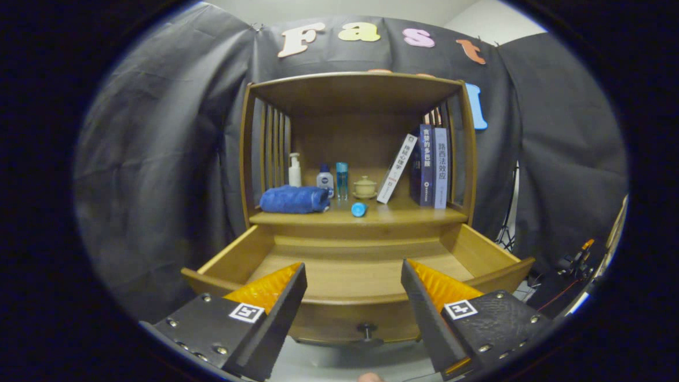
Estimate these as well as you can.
Operator: Compute the depth of the countertop at x=397, y=213 in camera coordinates. In mm, please. Roughly is fine.
Robot: 464 mm
Operator: Which is at a greater distance from the camera, the open cabinet at x=357, y=86 or the slim blue bottle at x=342, y=180?
Robot: the slim blue bottle
Operator: Give the depth of the small blue cylinder at x=358, y=209 relative to the camera. In mm, please. Roughly is fine.
Robot: 445 mm
Operator: For this image, determine the depth of the little lidded pot at x=365, y=187. In mm, please. Roughly is fine.
Robot: 635 mm
